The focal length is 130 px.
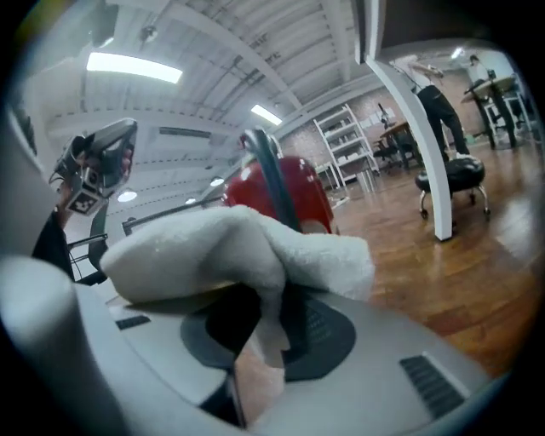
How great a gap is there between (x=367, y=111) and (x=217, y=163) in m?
5.548

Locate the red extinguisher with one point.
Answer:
(289, 192)

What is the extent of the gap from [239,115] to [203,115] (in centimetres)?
101.6

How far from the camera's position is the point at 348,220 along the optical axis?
0.894 metres

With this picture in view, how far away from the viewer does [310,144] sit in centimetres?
368.9

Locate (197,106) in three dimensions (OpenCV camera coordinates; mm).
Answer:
(-1601, -2384, 2053)

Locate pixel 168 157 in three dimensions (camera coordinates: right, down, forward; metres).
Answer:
(-3.221, -1.827, 3.158)

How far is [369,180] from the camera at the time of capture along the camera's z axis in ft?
4.509

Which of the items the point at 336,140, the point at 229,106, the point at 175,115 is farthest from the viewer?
the point at 336,140

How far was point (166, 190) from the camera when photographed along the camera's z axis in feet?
15.560

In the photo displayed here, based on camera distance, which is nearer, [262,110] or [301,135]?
[262,110]

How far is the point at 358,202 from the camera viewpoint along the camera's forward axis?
1.180m

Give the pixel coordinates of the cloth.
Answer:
[231,243]

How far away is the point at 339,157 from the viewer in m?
3.337

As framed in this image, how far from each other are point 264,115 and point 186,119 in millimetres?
1763

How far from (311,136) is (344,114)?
1.208 metres

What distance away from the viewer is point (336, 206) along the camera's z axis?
1.401 m

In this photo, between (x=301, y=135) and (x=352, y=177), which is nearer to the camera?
(x=352, y=177)

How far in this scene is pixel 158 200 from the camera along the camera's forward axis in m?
5.496
